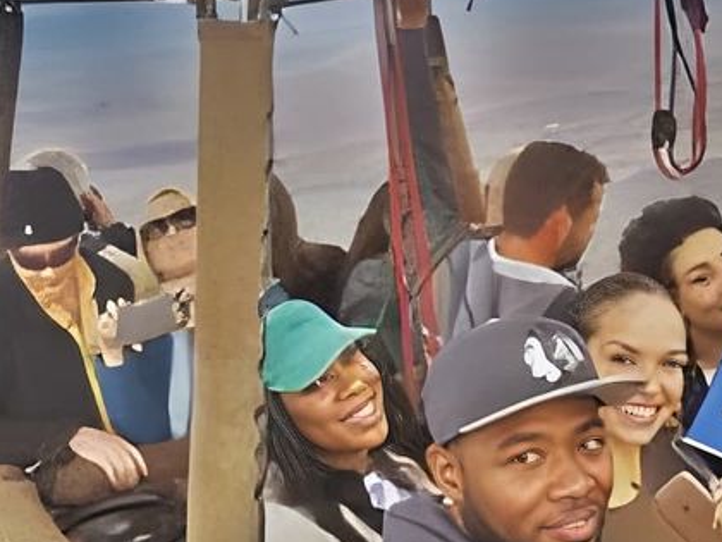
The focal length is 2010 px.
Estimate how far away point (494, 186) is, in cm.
317.5
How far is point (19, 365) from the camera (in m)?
2.910
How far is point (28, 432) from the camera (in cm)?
291.7
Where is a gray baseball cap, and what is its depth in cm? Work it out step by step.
Position in the image: (509, 374)
Edge pixels: (423, 391), (640, 377)
Apparent size = sqrt((640 - 423)^2 + (391 - 377)^2) = 217 px
True size ≈ 25.0 cm
Depth = focal length * true size / apparent size = 2010 * 25.0 / 217 = 231.6 cm
